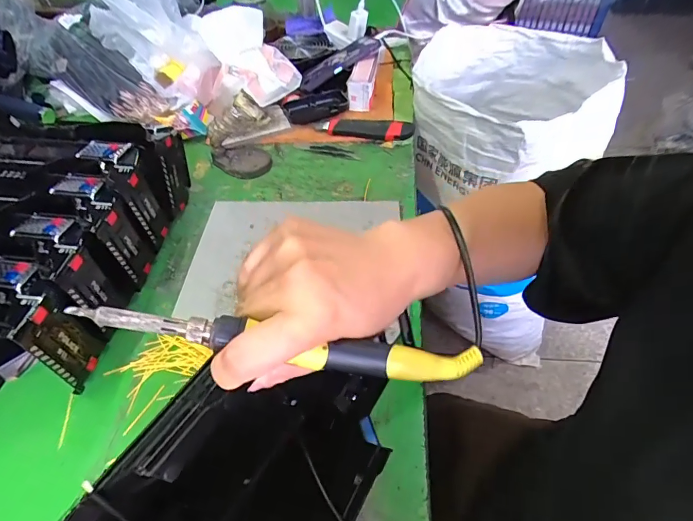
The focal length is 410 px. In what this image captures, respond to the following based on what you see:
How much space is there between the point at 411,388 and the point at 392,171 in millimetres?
340

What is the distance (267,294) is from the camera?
20.7 cm

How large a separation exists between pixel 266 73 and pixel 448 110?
0.358 m

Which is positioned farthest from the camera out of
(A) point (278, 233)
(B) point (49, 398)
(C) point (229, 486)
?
(B) point (49, 398)

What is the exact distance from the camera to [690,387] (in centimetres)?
19.9

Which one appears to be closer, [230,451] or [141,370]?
[230,451]

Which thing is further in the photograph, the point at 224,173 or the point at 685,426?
the point at 224,173

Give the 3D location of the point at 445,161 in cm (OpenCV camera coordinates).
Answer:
(16.9, -17.1, 70.0)

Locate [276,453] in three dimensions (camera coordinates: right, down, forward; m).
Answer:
(-0.051, 0.139, 0.297)

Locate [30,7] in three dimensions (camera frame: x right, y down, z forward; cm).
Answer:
(-65.5, -52.2, 85.1)

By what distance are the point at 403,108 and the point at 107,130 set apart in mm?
462

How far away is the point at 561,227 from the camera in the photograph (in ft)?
0.978

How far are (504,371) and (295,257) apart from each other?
3.612ft

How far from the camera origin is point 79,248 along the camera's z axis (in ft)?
1.250

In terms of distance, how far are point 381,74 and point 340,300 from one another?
731 mm

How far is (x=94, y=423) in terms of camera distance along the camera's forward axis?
0.385m

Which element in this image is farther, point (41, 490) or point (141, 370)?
point (141, 370)

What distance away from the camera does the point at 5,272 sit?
0.355 meters

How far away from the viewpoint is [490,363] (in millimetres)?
1173

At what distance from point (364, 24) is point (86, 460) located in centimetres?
86.9

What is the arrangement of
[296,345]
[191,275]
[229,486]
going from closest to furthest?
[296,345], [229,486], [191,275]

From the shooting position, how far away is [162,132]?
52.6cm

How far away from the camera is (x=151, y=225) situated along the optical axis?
49.1 centimetres
